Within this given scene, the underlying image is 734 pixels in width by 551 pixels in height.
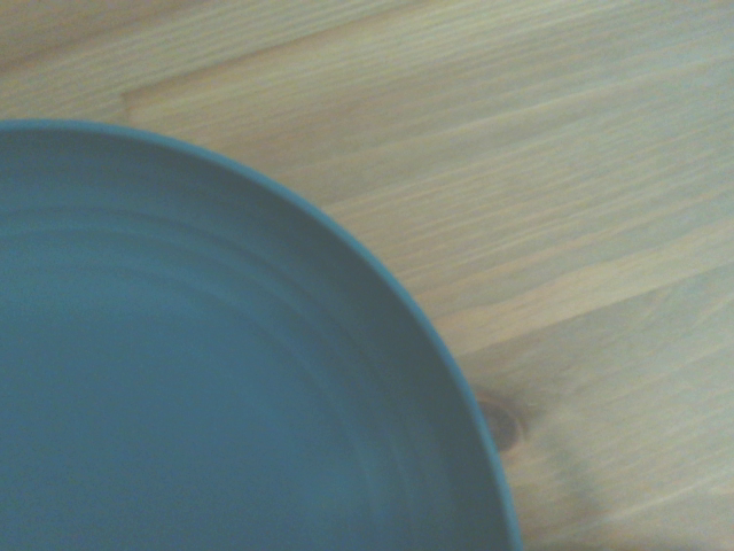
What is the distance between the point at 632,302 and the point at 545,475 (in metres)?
0.048

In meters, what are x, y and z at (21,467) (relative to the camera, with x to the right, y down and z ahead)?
(-0.078, 0.042, 0.160)

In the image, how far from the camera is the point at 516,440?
0.537ft

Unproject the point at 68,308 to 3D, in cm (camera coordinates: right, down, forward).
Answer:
(-7.0, 0.5, 16.7)

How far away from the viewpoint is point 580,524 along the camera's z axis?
0.160m

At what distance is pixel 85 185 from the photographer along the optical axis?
0.554ft

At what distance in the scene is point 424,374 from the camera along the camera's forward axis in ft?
0.537

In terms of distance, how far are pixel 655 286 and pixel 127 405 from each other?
0.130 metres

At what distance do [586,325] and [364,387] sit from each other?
0.185ft

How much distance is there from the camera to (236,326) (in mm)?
168

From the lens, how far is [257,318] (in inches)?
6.63

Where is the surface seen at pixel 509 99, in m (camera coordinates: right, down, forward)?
(0.039, -0.049, 0.184)

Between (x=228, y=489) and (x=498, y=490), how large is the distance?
0.061m

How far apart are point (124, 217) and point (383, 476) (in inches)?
3.45

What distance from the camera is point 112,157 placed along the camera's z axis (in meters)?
0.169

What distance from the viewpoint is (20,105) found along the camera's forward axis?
0.592ft

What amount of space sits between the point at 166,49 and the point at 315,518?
12.5cm

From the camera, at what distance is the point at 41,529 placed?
0.158 meters

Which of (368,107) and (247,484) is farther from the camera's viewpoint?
(368,107)

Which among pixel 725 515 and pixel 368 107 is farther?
pixel 368 107

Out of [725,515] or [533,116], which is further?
[533,116]
